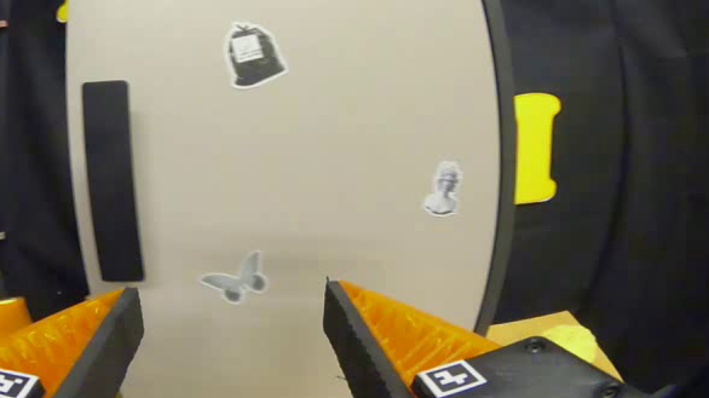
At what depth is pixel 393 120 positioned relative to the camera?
0.295m

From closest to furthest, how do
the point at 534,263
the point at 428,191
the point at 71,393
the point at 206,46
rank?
the point at 71,393, the point at 206,46, the point at 428,191, the point at 534,263

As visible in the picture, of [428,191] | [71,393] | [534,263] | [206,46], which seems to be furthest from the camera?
[534,263]

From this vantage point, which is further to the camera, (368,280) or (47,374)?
(368,280)

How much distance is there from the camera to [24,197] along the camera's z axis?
769mm

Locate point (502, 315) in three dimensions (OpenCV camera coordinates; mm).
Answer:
(424, 369, 979)

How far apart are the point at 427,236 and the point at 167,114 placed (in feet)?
0.774

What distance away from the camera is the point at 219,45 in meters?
0.261

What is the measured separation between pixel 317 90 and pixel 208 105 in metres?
0.084

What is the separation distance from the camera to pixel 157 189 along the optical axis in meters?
0.274

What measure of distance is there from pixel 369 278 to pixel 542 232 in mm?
773

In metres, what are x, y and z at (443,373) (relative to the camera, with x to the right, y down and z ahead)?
(0.026, 0.050, 0.089)

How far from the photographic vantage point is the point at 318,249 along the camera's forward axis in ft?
1.003

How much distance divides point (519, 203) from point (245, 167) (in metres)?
0.794

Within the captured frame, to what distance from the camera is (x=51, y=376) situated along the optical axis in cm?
7.1

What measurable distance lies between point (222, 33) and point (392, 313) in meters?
0.253

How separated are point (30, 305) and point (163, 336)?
0.928 metres

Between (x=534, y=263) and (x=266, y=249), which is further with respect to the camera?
(x=534, y=263)

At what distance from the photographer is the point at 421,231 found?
0.318m

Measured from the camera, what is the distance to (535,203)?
0.906 metres

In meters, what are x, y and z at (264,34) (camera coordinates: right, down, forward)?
(-0.064, -0.141, 0.265)

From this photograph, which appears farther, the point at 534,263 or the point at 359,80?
the point at 534,263

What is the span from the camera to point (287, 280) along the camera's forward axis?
0.307m
